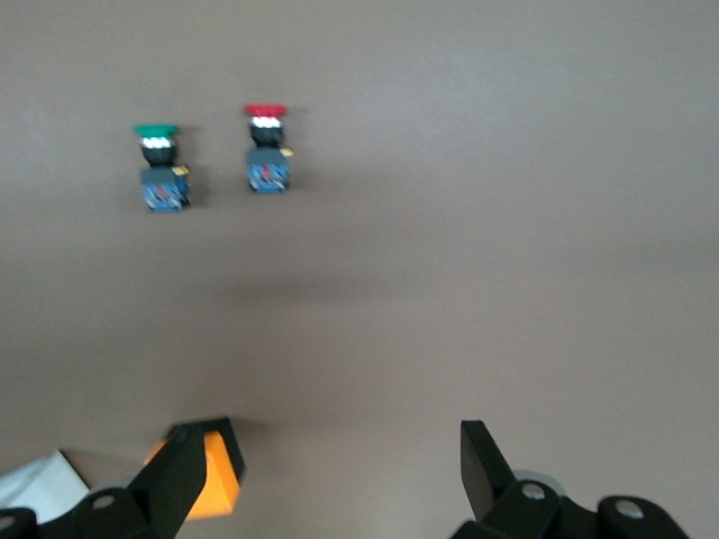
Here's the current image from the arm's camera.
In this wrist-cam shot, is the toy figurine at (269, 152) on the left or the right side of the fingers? left
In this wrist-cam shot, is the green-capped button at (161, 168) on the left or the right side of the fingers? left
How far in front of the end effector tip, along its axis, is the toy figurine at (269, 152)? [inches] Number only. 9.8
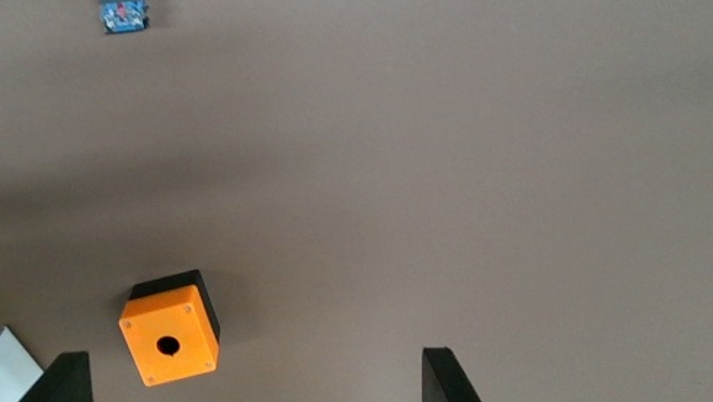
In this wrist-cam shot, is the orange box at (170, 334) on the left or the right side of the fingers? left
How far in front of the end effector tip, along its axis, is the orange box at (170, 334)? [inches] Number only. 13.7
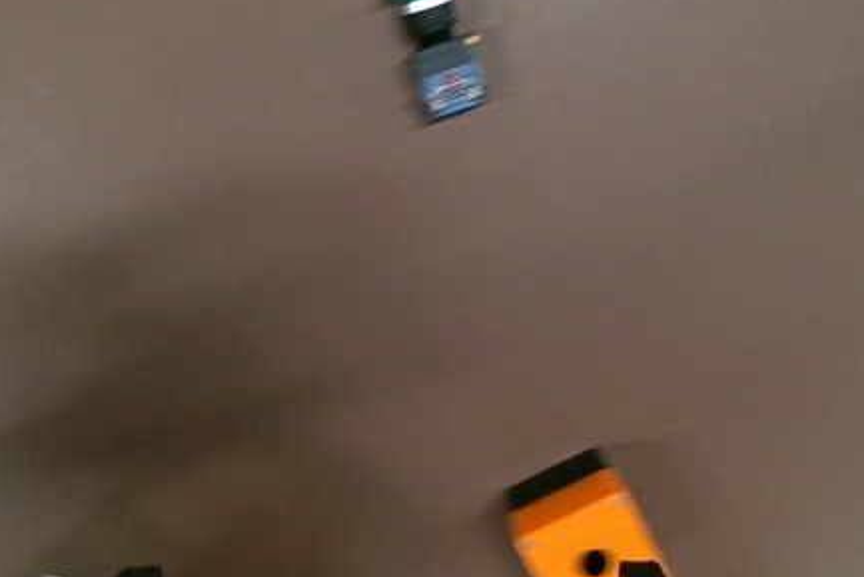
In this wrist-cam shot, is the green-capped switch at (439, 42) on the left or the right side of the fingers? right
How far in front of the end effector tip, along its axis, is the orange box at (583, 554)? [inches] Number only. 12.3
